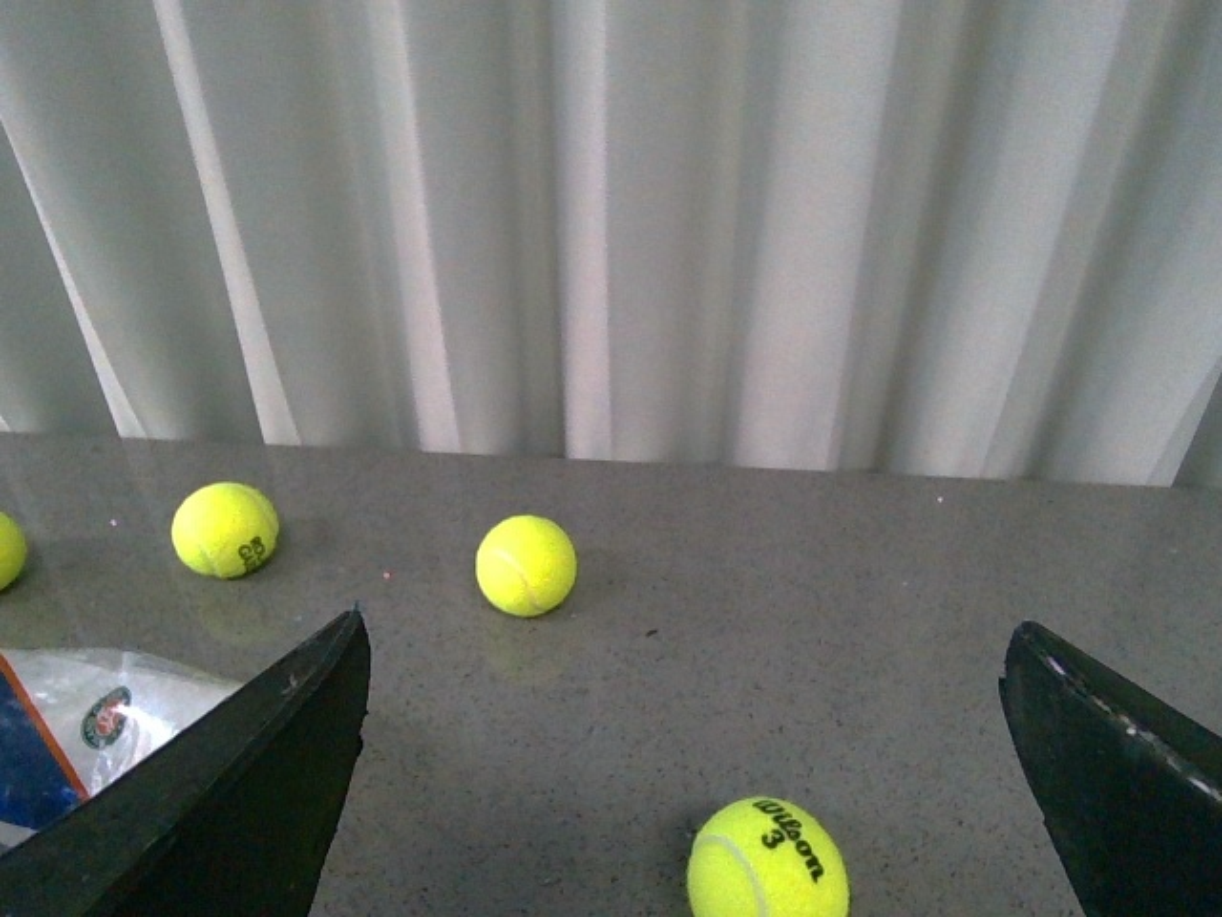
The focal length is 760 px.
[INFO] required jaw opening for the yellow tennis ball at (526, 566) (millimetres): 65
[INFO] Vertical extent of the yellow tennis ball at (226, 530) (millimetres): 58
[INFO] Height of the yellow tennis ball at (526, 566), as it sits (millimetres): 64
